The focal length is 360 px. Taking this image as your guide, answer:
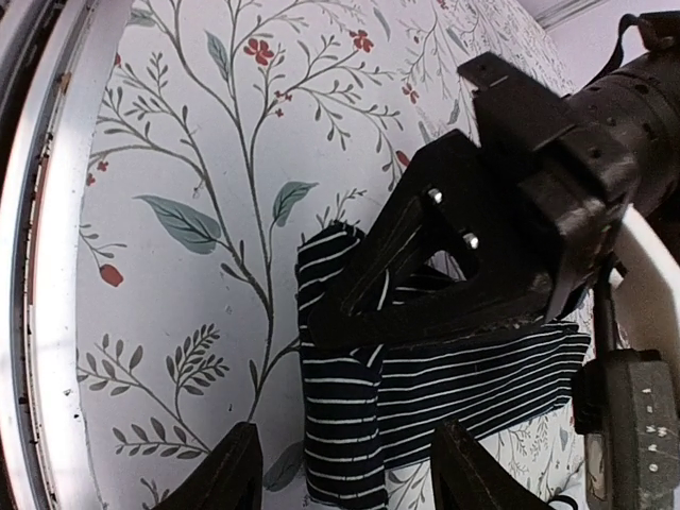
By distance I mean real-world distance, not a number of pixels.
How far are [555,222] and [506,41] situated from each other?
42.1 cm

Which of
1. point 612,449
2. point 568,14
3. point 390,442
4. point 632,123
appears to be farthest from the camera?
point 568,14

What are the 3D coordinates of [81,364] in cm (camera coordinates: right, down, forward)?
(-8.3, 3.6, 9.0)

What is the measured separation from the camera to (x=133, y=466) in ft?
0.30

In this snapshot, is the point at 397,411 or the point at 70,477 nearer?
the point at 70,477

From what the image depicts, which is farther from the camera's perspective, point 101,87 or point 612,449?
point 101,87

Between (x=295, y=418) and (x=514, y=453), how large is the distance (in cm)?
18.6

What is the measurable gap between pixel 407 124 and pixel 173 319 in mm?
166

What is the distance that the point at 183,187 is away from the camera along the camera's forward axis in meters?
0.12

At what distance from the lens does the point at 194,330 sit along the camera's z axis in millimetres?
116

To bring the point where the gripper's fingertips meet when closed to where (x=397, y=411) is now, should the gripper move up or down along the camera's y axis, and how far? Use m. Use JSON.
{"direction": "down", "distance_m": 0.020}

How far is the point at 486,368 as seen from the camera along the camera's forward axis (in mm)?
186

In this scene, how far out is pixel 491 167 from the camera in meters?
0.10

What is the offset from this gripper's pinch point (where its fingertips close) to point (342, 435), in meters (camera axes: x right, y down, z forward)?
(-0.001, 0.011, 0.022)

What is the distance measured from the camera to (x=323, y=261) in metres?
0.14

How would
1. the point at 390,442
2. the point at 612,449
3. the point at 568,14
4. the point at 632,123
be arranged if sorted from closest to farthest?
the point at 612,449, the point at 632,123, the point at 390,442, the point at 568,14

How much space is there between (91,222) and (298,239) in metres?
0.08

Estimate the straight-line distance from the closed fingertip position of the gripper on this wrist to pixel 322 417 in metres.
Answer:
0.03

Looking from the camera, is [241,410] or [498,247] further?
[241,410]

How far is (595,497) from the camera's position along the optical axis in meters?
0.07

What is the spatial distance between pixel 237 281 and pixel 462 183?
0.09 m

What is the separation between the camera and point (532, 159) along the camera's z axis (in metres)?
0.08

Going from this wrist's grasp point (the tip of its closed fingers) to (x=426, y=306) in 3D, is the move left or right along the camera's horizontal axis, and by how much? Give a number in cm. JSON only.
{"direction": "right", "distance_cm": 2.4}

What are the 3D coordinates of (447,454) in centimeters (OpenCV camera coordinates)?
(2.8, 5.3, 8.2)

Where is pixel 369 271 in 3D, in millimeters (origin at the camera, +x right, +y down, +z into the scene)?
(9, 6, 122)

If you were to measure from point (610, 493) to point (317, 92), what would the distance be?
0.20 m

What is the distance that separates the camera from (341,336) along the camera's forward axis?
4.65 inches
